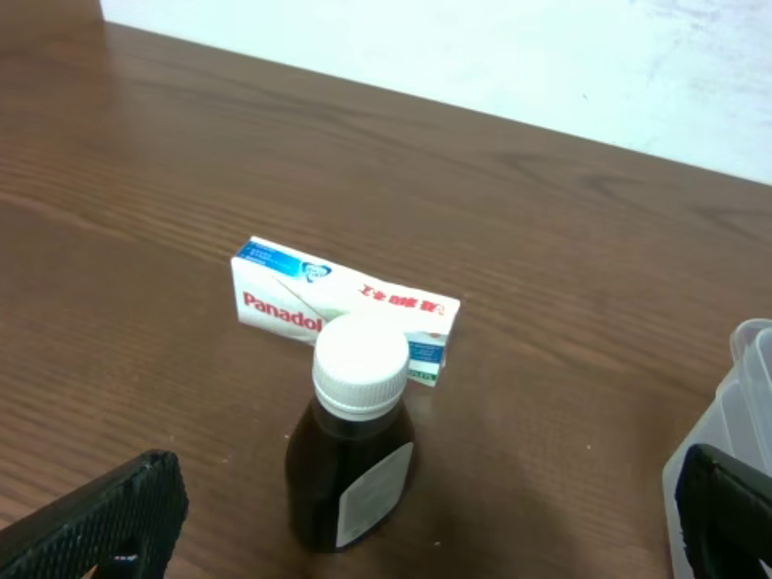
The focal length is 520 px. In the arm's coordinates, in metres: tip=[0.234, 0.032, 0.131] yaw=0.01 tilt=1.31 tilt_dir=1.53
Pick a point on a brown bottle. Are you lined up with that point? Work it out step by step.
Brown bottle: at (353, 441)
Where the gripper would land if lowered vertically: below the image
Gap right in the image ≈ -0.011 m
Gap up in the image ≈ 0.047 m
Image right, in the arm's axes = (cos(yaw), sin(yaw)) = (cos(0.01), sin(0.01)) = (1.000, 0.010)
Image up, in the arm's axes = (-sin(yaw), cos(yaw)) = (-0.010, 1.000)
Move = gap right * image right + gap up * image up = -0.011 * (1.000, 0.010) + 0.047 * (-0.010, 1.000) = (-0.011, 0.047) m
New position = tip + move = (0.234, 0.032) + (-0.011, 0.047) = (0.223, 0.079) m
Length of the move = sqrt((-0.011)^2 + 0.047^2) = 0.048 m
Lined up (within 0.02 m)? 0.048 >= 0.02, so no
